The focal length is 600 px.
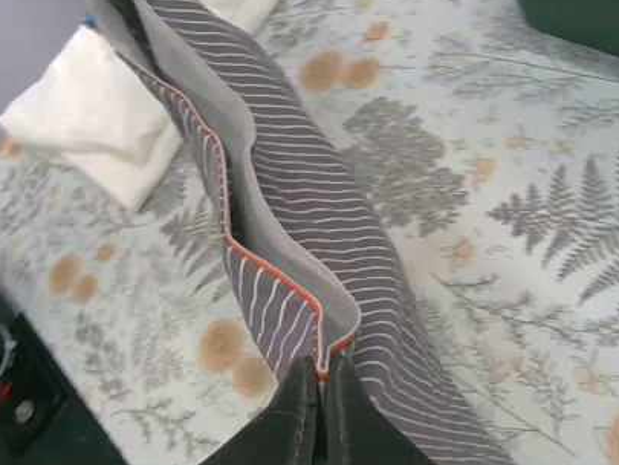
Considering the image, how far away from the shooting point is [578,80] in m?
0.39

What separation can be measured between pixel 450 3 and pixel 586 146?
0.17 meters

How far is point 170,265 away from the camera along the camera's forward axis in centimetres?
50.6

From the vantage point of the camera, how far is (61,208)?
61.8 cm

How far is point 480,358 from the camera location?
0.34 metres

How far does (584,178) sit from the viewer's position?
14.13 inches

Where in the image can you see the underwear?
[300, 222]

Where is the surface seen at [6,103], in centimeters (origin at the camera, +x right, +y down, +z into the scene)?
(-37.9, -16.0, 78.1)

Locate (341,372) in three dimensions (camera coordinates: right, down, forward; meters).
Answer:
(0.007, 0.030, 0.124)

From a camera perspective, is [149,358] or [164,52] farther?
[149,358]

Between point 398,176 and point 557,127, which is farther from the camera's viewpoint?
point 398,176

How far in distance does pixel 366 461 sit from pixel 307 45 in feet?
1.61

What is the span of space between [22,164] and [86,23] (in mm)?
174

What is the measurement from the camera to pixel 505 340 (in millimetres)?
342

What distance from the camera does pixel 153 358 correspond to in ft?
1.55

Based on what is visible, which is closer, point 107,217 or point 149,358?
point 149,358

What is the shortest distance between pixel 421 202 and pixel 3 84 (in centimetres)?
60.0

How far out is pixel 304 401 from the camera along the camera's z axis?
10.6cm
